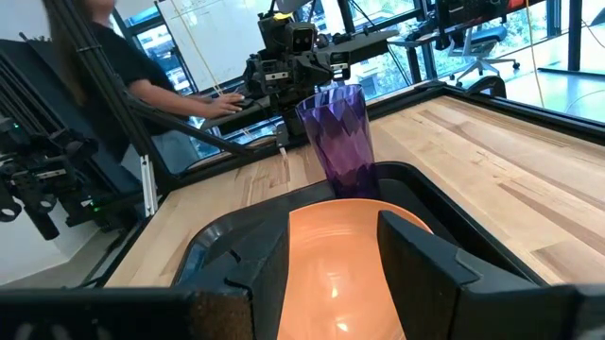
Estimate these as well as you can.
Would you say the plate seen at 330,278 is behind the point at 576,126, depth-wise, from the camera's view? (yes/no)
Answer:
no
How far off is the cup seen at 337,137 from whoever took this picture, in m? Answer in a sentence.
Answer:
I'd say 0.379 m.
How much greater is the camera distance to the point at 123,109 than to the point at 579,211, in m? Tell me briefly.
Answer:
0.385 m, approximately.
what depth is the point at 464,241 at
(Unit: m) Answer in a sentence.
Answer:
It's roughly 0.312 m from the lens.
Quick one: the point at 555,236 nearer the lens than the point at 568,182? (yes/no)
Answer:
yes
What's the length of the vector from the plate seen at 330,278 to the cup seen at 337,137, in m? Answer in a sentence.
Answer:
The distance is about 0.165 m.
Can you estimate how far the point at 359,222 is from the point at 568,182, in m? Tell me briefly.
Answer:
Approximately 0.241 m.
